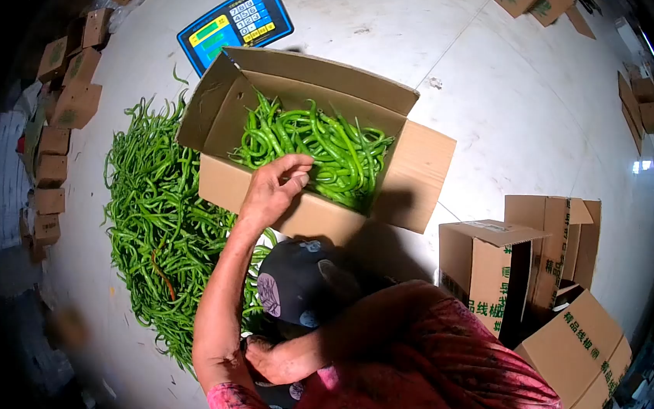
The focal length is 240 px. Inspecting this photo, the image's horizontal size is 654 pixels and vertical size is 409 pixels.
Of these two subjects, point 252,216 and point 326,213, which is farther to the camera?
point 326,213

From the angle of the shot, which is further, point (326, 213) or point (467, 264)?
point (467, 264)

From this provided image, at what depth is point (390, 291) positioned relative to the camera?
311 millimetres

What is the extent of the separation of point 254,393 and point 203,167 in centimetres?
40.5

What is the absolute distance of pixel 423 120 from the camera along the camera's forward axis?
676 mm

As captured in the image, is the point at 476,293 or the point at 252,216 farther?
the point at 476,293

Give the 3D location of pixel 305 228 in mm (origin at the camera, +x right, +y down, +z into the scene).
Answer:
(-39, 43, 425)

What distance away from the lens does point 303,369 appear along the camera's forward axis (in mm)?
265

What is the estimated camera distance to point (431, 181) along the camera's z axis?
1.191 ft

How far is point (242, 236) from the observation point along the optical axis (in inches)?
11.72

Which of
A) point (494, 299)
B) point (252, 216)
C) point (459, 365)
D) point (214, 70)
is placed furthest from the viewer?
point (494, 299)

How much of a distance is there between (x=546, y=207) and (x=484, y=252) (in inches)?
10.51

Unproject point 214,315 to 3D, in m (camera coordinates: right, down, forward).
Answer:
(-0.156, 0.149, 0.272)

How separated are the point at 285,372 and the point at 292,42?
943 millimetres

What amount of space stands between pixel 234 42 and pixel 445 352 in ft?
2.155

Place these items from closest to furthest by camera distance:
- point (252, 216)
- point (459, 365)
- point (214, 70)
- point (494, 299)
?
point (459, 365) → point (252, 216) → point (214, 70) → point (494, 299)

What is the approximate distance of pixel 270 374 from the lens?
0.883 feet

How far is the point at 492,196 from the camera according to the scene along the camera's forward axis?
67.7cm

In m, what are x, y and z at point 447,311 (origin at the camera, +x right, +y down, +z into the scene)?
(0.145, 0.132, 0.243)

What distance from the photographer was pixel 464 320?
0.219 metres

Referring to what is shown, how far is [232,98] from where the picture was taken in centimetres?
43.5

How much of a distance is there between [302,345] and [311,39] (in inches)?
35.38

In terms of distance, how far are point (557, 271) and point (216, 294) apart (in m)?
0.756
